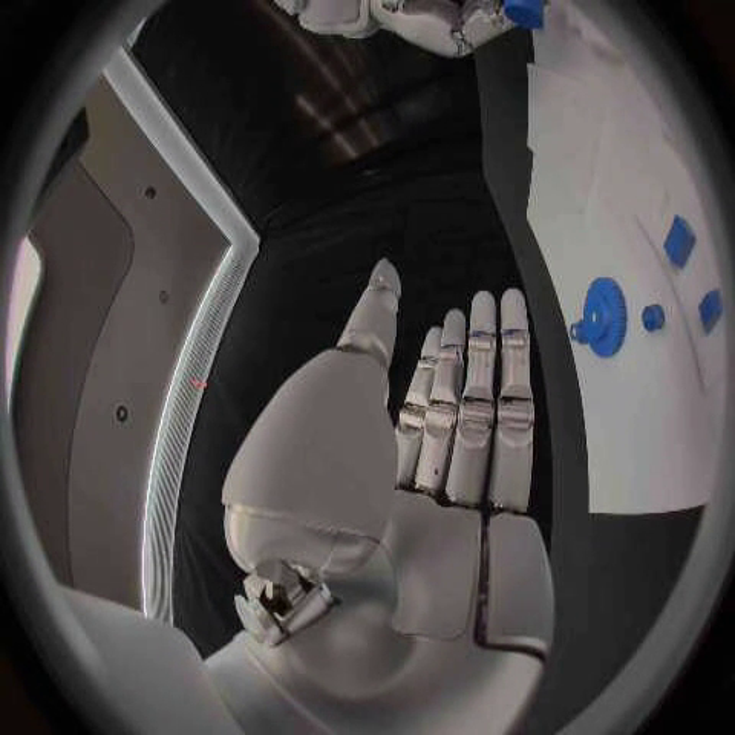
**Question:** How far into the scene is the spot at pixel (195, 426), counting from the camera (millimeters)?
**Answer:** About 1188mm.

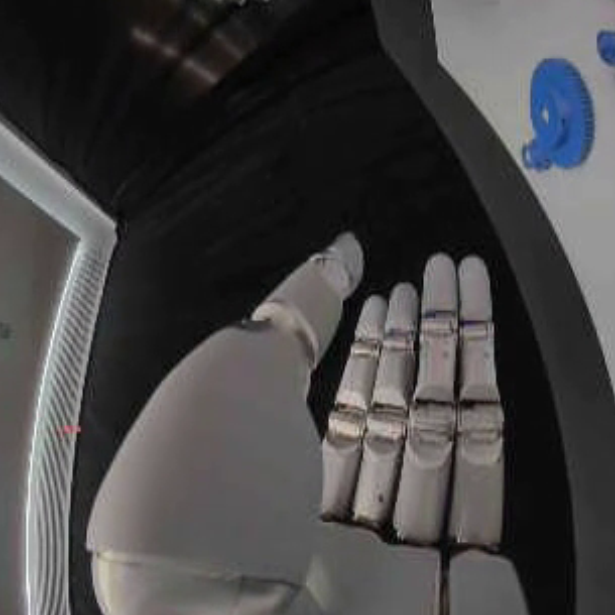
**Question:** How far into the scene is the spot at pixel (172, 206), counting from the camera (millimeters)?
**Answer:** About 1318mm.

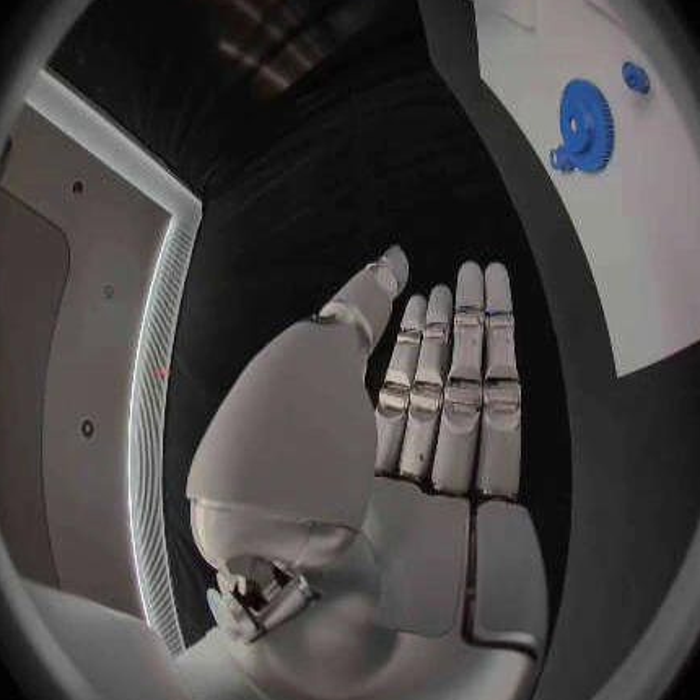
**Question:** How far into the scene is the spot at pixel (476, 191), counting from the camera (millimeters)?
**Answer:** About 590mm.

